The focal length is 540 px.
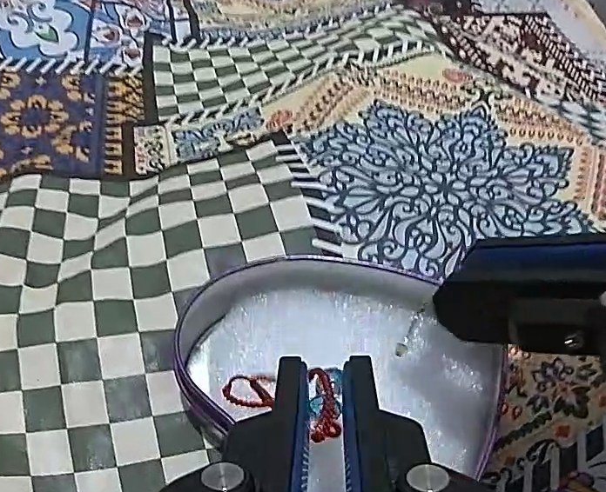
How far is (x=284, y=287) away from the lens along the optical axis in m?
0.18

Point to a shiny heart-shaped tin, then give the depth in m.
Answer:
[370, 322], 0.171 m

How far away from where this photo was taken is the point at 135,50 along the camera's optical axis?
1.146ft

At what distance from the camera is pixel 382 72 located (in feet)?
0.99

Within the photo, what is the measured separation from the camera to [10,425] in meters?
0.15

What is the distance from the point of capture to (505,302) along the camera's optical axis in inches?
4.58

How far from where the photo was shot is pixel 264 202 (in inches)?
8.49

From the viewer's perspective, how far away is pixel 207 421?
0.492 feet

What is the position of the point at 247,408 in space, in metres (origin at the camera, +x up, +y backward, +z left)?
(-0.047, -0.151, 0.016)

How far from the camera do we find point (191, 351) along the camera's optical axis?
15.6cm

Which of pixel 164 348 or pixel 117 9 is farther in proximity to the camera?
pixel 117 9

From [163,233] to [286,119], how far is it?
0.332ft

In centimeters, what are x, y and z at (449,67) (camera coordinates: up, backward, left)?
(10.6, -29.7, -8.6)

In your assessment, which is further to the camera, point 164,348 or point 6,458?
point 164,348

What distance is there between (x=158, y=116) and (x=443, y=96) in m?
0.17

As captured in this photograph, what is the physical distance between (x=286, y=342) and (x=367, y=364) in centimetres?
4.9

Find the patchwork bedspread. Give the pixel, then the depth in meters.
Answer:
(23, 287), 0.184 meters

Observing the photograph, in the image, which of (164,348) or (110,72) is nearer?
(164,348)
